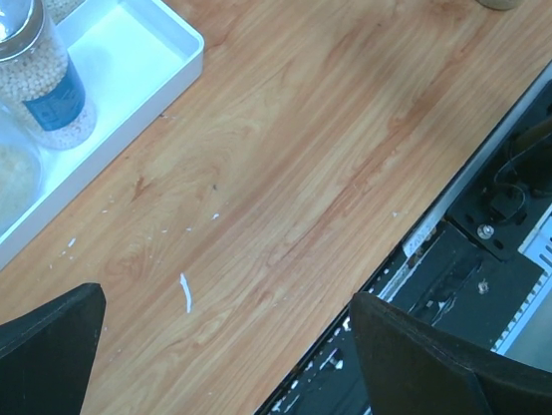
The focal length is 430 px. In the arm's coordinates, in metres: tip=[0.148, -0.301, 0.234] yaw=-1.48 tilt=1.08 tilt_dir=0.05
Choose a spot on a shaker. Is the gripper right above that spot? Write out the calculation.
Shaker: at (20, 70)
Where the gripper would land: (208, 318)
Gap right in the picture ≈ -0.122 m
Gap up in the picture ≈ 0.143 m
Picture right, in the arm's axes = (cos(yaw), sin(yaw)) = (cos(-1.48), sin(-1.48)) = (0.091, -0.996)
Picture up, in the arm's axes = (-sin(yaw), cos(yaw)) = (0.996, 0.091)
Move = gap right · picture right + gap up · picture up = -0.122 · (0.091, -0.996) + 0.143 · (0.996, 0.091) = (0.131, 0.135) m
New position = tip + move = (0.148, -0.301) + (0.131, 0.135) = (0.279, -0.166) m
Length of the move = √(0.131² + 0.135²) = 0.188 m
Lined up (within 0.02 m)? 0.188 ≥ 0.02, so no
